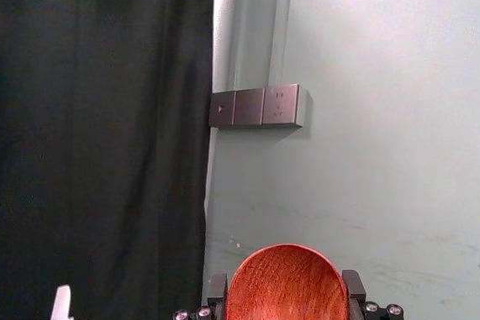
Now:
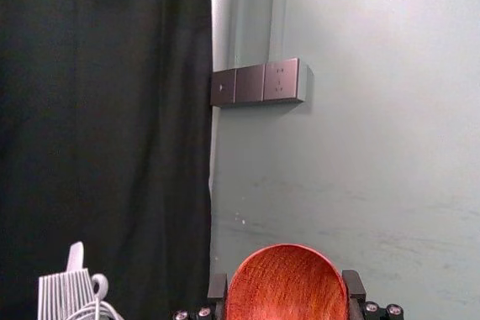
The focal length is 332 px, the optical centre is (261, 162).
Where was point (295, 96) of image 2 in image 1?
[294, 121]
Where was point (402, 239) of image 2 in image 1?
[398, 271]
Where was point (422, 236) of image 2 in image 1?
[419, 269]
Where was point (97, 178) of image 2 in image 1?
[90, 197]
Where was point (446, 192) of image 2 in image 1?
[444, 226]
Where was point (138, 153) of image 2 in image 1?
[133, 172]
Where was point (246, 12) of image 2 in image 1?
[248, 34]
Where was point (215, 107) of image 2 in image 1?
[213, 128]
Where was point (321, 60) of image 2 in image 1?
[321, 86]
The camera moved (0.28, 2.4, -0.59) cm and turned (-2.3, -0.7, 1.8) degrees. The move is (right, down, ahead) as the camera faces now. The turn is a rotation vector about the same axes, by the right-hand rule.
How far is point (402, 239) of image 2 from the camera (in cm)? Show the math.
Match in image 1: (398, 271)
Lens distortion: small
With the camera's turn undone = (398, 271) rotated by (2.3, 0.7, -1.8) degrees = (404, 253)
Disparity in y = 253 - 239 = 14 px
Pixels from centre = 253 - 162 = 91 px
Depth = (focal length * move down - pixels from centre * move ahead) / disparity = (332 * 2.4 - 91 * (-0.59)) / 14 = (796.8 - (-53.69)) / 14 = 850.49 / 14 = 60.7 cm
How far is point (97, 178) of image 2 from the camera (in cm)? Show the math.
Match in image 1: (90, 197)
Lens distortion: small
With the camera's turn undone = (90, 197) rotated by (2.3, 0.7, -1.8) degrees = (97, 189)
Disparity in y = 189 - 178 = 11 px
Pixels from centre = 189 - 162 = 27 px
Depth = (focal length * move down - pixels from centre * move ahead) / disparity = (332 * 2.4 - 27 * (-0.59)) / 11 = (796.8 - (-15.93)) / 11 = 812.73 / 11 = 73.9 cm
